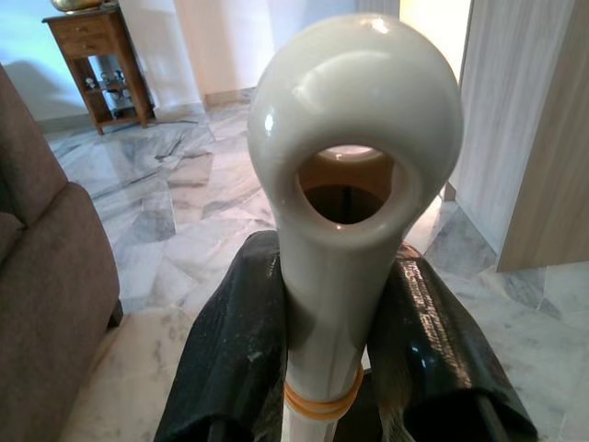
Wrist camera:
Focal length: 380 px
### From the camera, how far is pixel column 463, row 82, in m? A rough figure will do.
1.10 m

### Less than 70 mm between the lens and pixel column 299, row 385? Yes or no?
No

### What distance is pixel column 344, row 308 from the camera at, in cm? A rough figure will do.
7 cm

